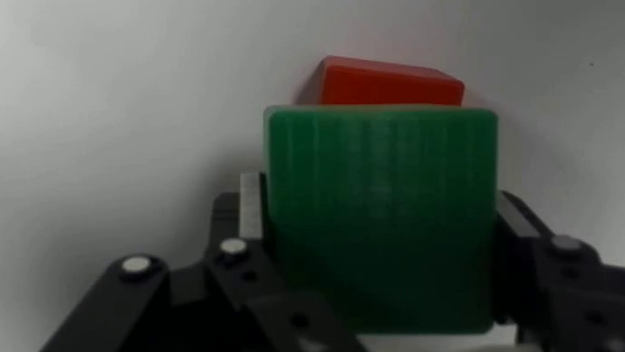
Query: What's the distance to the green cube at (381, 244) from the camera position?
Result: About 14.4 cm from the camera.
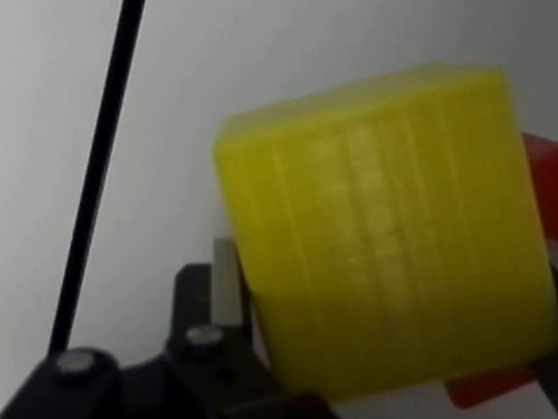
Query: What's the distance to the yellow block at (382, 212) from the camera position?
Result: About 14.4 cm from the camera.
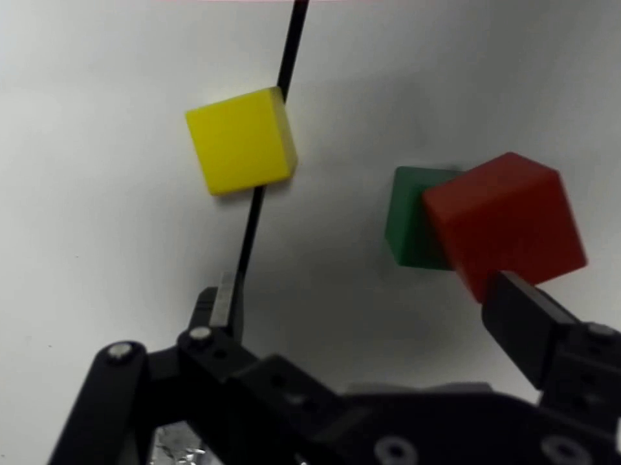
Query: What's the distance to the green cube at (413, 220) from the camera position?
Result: About 25.3 cm from the camera.
